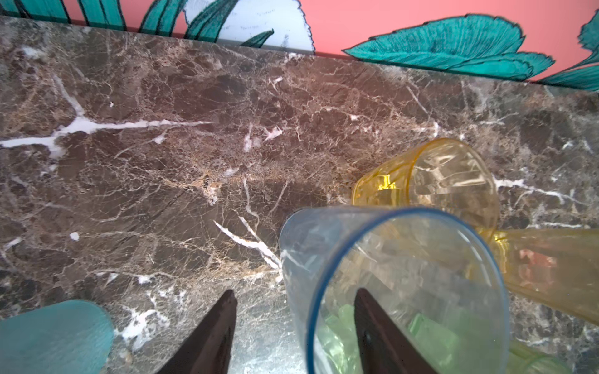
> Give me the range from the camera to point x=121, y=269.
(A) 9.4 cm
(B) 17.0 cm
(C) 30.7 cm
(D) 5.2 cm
(B) 17.0 cm
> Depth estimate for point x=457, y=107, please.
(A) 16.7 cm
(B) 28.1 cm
(B) 28.1 cm
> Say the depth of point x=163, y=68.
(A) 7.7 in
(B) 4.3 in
(A) 7.7 in
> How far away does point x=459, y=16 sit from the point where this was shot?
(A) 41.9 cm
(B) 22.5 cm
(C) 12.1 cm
(B) 22.5 cm
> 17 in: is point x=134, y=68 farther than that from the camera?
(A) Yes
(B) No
(B) No
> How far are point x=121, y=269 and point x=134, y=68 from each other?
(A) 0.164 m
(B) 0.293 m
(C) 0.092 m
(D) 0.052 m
(A) 0.164 m
